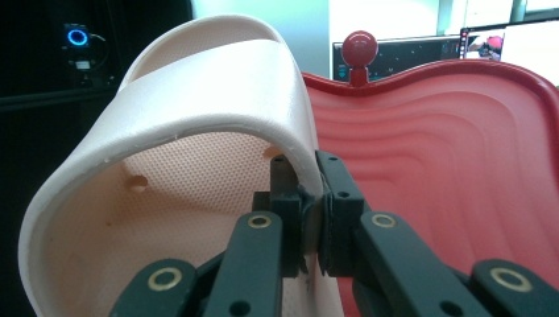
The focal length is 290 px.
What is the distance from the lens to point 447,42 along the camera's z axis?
1.334m

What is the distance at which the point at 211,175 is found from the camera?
0.163 m

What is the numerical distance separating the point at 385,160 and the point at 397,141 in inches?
0.81

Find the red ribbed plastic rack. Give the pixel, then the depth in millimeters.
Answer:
(463,173), 186 millimeters

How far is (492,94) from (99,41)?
124.0cm

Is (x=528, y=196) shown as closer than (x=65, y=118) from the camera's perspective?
Yes

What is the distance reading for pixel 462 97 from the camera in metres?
0.226

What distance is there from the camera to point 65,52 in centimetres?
97.9

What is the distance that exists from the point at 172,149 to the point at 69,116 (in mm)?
1089

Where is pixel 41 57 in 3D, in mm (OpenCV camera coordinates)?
(-774, -332, 928)

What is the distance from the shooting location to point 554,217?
15.5 centimetres

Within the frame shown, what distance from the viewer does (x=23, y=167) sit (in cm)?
90.0

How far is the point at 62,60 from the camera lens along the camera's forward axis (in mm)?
976

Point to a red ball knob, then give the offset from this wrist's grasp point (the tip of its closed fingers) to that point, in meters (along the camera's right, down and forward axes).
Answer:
[359,49], offset (0.060, -0.101, 0.129)

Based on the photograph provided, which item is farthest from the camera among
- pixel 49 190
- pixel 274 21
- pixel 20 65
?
pixel 274 21

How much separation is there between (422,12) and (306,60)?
229.4 cm

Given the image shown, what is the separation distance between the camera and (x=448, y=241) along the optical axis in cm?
16.1

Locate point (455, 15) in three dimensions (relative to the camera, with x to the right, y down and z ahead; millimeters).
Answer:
(1963, -1595, 3144)

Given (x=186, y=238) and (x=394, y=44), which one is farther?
(x=394, y=44)
